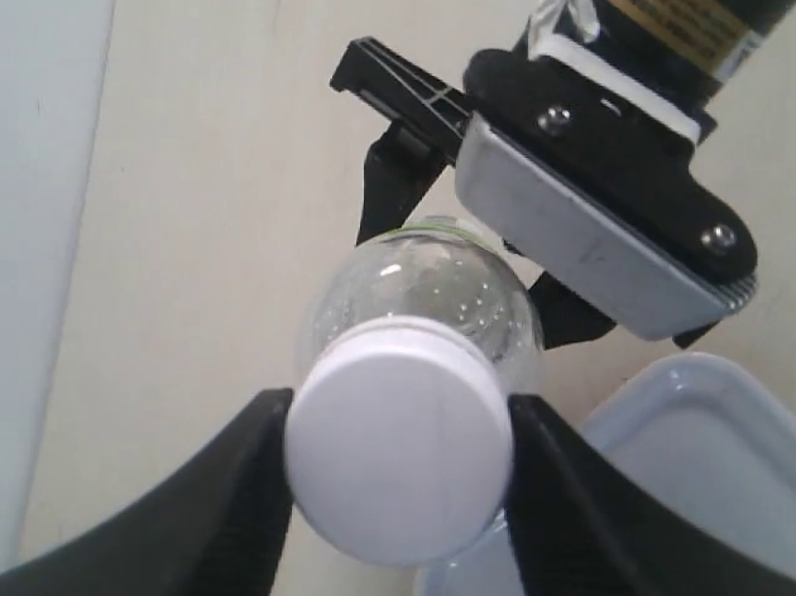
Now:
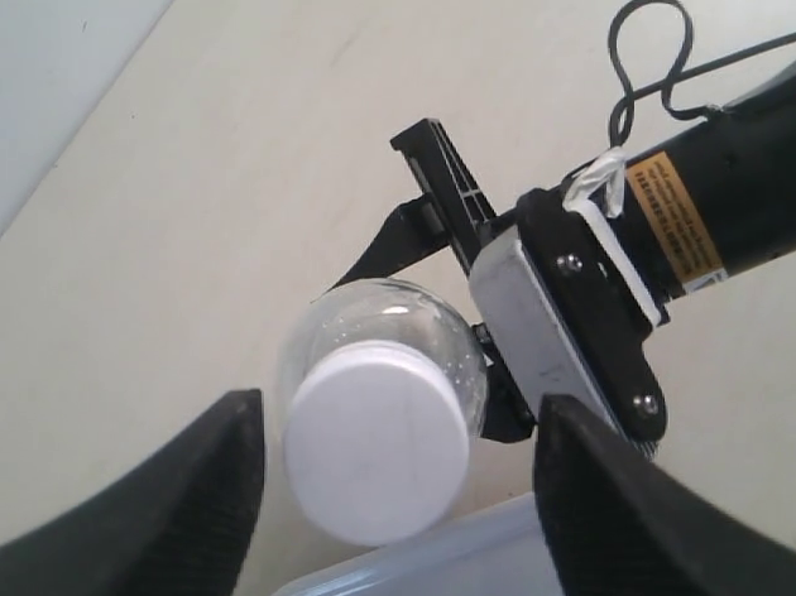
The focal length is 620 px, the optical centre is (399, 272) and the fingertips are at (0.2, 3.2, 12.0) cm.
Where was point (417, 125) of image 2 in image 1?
[347, 53]
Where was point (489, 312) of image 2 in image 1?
[492, 219]
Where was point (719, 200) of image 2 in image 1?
out of view
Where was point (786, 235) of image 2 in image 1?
out of view
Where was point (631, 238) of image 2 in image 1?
[623, 52]
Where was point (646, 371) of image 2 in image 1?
[706, 198]
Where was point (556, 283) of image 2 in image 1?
[549, 149]
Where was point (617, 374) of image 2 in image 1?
[668, 219]
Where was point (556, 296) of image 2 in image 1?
[556, 164]
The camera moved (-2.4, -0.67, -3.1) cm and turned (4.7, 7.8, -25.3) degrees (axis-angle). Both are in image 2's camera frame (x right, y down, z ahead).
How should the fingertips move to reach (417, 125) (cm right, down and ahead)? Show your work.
In image 1: (347, 53)
Lens distortion: small
Without the rotation = (347, 53) rotated by (-4.7, -7.8, 25.3) degrees = (353, 86)
Parallax in x = 353 - 417 = -64 px
Pixels from centre = 353 - 399 = -46 px
Depth = (focal length * move right - pixels from centre * move ahead) / parallax = (620 * (-2.4) - (-46) * (-3.1)) / (-64) = (-1488 - 142.6) / (-64) = -1630.6 / (-64) = 25.5 cm
Right of the camera = (x - centre x) * depth / focal length = (417 - 399) * 25.5 / 620 = 0.7 cm
Down from the camera = (y - centre y) * depth / focal length = (125 - 272) * 25.5 / 620 = -6.0 cm
Offset = (right, down, depth) - fingertips = (0.7, -6.0, 25.5) - (0.2, 3.2, 12.0) = (0.5, -9.2, 13.5) cm
Is that point where the fingertips would close? no
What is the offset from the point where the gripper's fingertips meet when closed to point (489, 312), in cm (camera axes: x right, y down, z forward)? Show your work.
In image 1: (492, 219)
Lens distortion: small
Without the rotation = (492, 219) rotated by (-4.7, -7.8, 25.3) degrees = (412, 295)
Parallax in x = 412 - 489 = -77 px
Pixels from centre = 412 - 399 = 13 px
Depth = (focal length * move right - pixels from centre * move ahead) / parallax = (620 * (-2.4) - 13 * (-3.1)) / (-77) = (-1488 - (-40.3)) / (-77) = -1447.7 / (-77) = 18.8 cm
Right of the camera = (x - centre x) * depth / focal length = (489 - 399) * 18.8 / 620 = 2.7 cm
Down from the camera = (y - centre y) * depth / focal length = (312 - 272) * 18.8 / 620 = 1.2 cm
Offset = (right, down, depth) - fingertips = (2.7, 1.2, 18.8) - (0.2, 3.2, 12.0) = (2.5, -2.0, 6.8) cm
Is that point where the fingertips would close? no
